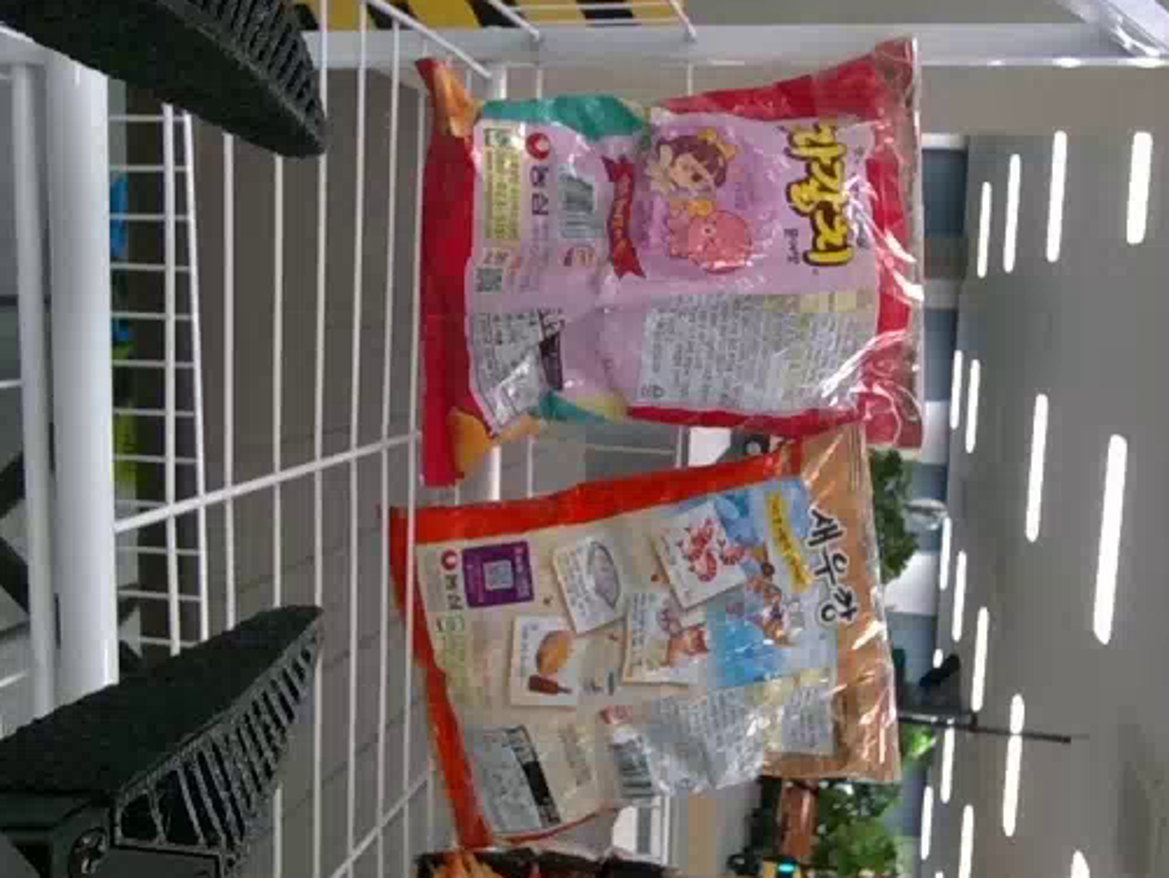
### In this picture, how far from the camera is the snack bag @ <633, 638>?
39 cm

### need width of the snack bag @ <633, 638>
14 cm

